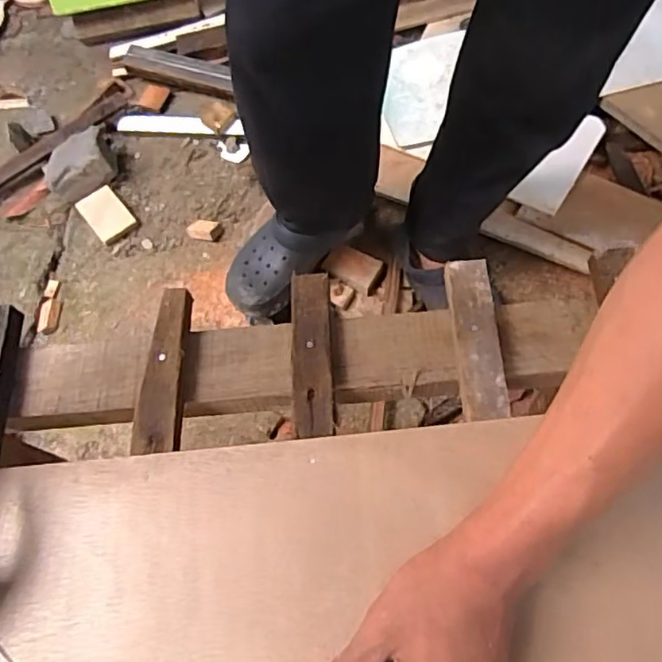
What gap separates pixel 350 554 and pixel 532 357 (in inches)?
7.89

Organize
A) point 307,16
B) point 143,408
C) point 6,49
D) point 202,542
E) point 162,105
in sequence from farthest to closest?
point 6,49
point 162,105
point 307,16
point 143,408
point 202,542

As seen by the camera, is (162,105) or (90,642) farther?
(162,105)

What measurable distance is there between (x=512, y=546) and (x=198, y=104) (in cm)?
124.7

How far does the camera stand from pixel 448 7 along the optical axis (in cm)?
129.5

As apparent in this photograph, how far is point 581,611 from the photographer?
0.367 meters

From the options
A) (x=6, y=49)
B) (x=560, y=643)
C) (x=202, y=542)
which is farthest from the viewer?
(x=6, y=49)

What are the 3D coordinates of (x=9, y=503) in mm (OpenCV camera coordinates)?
(-225, 120, 427)

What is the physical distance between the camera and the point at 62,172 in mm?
1198

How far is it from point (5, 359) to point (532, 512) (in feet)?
1.372

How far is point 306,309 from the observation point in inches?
18.55

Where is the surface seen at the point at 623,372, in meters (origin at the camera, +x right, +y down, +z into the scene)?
(0.129, 0.018, 0.258)

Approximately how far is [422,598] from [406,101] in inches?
40.88

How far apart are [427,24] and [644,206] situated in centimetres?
65.9

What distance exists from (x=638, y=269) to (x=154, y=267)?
1.018 meters

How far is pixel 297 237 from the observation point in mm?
973

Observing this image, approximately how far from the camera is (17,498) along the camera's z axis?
0.429 meters

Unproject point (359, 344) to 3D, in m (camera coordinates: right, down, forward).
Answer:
(0.024, 0.010, 0.479)

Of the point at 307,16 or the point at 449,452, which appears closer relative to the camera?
the point at 449,452

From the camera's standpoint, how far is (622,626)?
0.360 m

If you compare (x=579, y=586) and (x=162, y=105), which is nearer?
(x=579, y=586)

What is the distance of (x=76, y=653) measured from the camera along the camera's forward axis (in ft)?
1.277

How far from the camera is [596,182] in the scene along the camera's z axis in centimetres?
104.9
